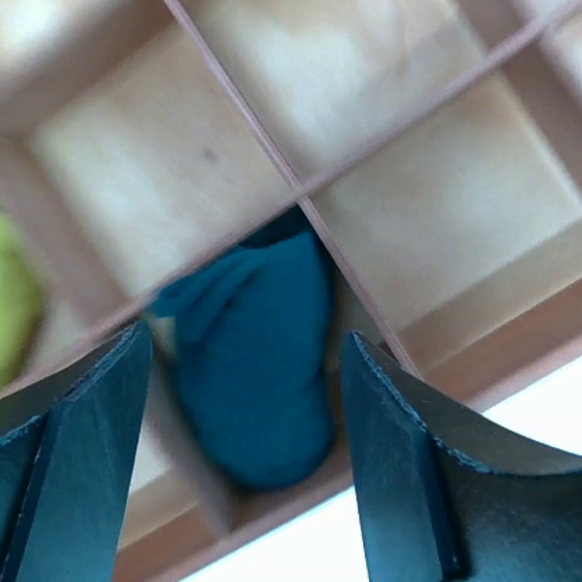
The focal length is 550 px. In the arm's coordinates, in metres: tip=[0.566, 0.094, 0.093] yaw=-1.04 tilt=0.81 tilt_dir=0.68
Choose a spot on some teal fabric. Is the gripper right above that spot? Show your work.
Teal fabric: at (251, 315)
Where the gripper would land: (260, 327)
Error right in the image ≈ -0.002 m
Error up in the image ≈ 0.004 m
Image right, in the arm's axes = (cos(yaw), sin(yaw)) = (cos(-1.04), sin(-1.04)) = (0.506, -0.862)
Image up, in the arm's axes = (-sin(yaw), cos(yaw)) = (0.862, 0.506)
Move = error right * image right + error up * image up = -0.002 * (0.506, -0.862) + 0.004 * (0.862, 0.506) = (0.002, 0.004) m
Goal = tip + move = (0.566, 0.094) + (0.002, 0.004) = (0.568, 0.098) m
Distance to move = sqrt(0.002^2 + 0.004^2) = 0.004 m
Lined up (within 0.02 m)? 0.004 < 0.02, so yes
